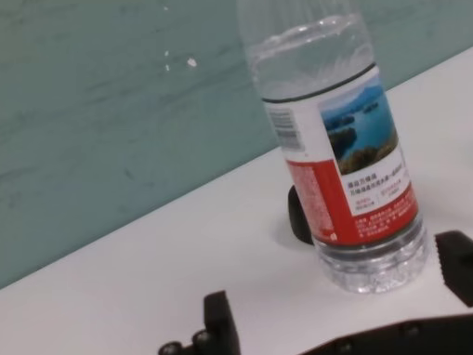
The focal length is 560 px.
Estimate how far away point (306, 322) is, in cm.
32.1
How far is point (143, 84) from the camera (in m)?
0.550
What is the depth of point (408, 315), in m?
0.295
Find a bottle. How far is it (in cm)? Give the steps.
Location: (305, 32)
Opposite edges: (274, 129), (384, 97)
Apparent size = sqrt((384 - 274)**2 + (129 - 97)**2) = 115 px
True size ~ 5.8 cm
Depth = focal length * true size / apparent size = 560 * 5.8 / 115 = 28.2 cm
